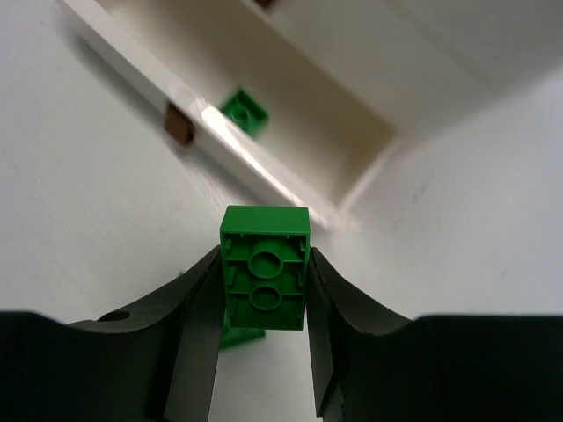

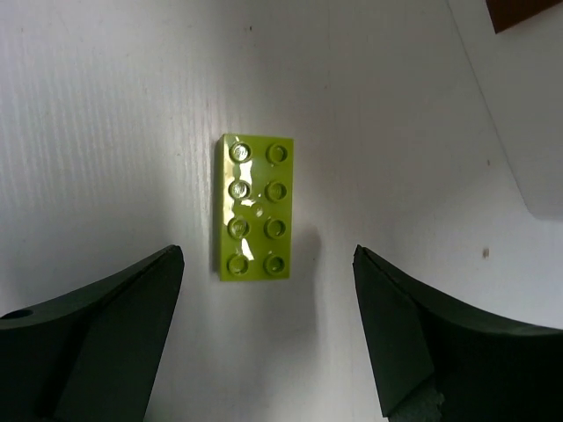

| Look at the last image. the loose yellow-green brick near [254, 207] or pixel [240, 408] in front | the loose yellow-green brick near [254, 207] |
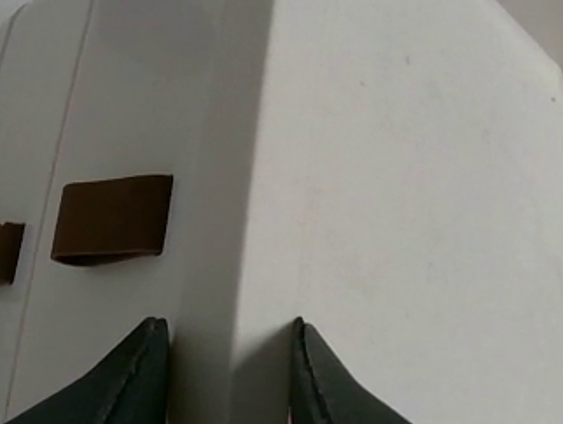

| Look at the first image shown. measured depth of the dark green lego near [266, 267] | 12.7 cm |
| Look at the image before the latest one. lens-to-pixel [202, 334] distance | 16.5 cm |
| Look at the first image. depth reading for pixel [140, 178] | 27.0 cm |
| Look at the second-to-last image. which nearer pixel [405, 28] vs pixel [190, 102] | pixel [190, 102] |
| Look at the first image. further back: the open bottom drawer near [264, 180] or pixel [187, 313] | the open bottom drawer near [264, 180] |
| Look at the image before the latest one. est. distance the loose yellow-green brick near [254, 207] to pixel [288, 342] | 7.7 cm |
